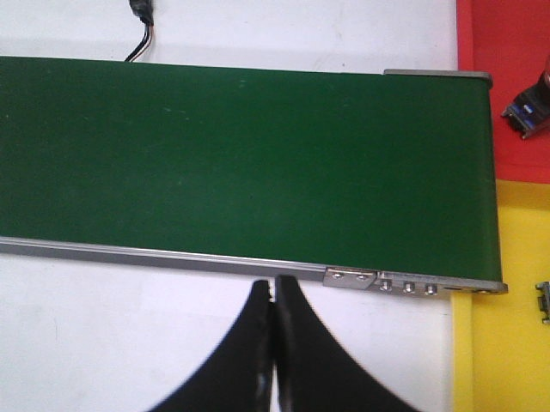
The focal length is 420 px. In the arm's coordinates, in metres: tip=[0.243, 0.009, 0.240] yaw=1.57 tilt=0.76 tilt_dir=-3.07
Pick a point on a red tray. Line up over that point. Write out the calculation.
Red tray: at (503, 33)
Going straight down, the gripper lands at: (302, 347)
Gap right in the picture ≈ 0.203 m
Gap up in the picture ≈ 0.284 m
Picture right, in the arm's axes = (cos(yaw), sin(yaw)) = (cos(1.57), sin(1.57)) = (0.001, 1.000)
Picture up, in the arm's axes = (-sin(yaw), cos(yaw)) = (-1.000, 0.001)
Move = gap right · picture right + gap up · picture up = 0.203 · (0.001, 1.000) + 0.284 · (-1.000, 0.001) = (-0.284, 0.203) m
Goal = tip + move = (0.243, 0.009) + (-0.284, 0.203) = (-0.041, 0.212) m
Length of the move = √((-0.284)² + 0.203²) = 0.349 m
Lined up to begin with (within 0.02 m)? 0.349 ≥ 0.02, so no
